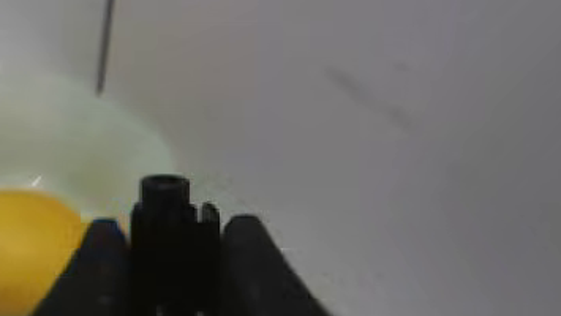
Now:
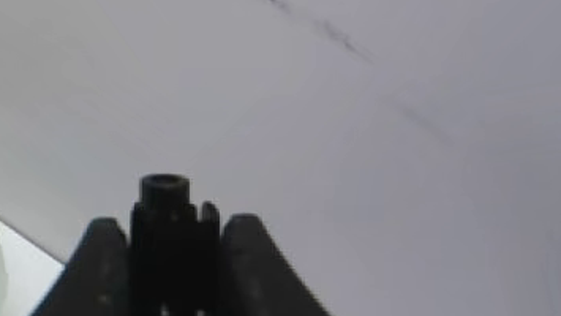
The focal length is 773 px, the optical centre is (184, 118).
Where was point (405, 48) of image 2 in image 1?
[445, 125]
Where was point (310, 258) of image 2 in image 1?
[410, 255]
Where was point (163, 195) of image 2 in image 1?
moved
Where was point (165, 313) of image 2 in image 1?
moved
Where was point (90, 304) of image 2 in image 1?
on the gripper
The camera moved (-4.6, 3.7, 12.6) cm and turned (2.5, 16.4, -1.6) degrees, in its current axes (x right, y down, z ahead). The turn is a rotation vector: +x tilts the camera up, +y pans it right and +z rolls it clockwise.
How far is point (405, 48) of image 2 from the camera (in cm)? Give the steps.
In image 1: (445, 125)
Lens distortion: small
With the camera's turn undone = (445, 125) rotated by (-2.5, -16.4, 1.6) degrees = (214, 162)
Shift in x = 214 − 405 = -191 px
Pixels from centre = 214 − 184 = 30 px
Depth = (focal length × move right − pixels from centre × move ahead) / shift = (773 × (-4.6) − 30 × 12.6) / (-191) = (-3555.8 − 378) / (-191) = -3933.8 / (-191) = 20.6 cm
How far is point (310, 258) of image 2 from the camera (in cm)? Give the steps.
In image 1: (410, 255)
Lens distortion: small
With the camera's turn undone = (410, 255) rotated by (-2.5, -16.4, 1.6) degrees = (179, 287)
Shift in x = 179 − 310 = -131 px
Pixels from centre = 179 − 184 = -5 px
Depth = (focal length × move right − pixels from centre × move ahead) / shift = (773 × (-4.6) − (-5) × 12.6) / (-131) = (-3555.8 − (-63)) / (-131) = -3492.8 / (-131) = 26.7 cm
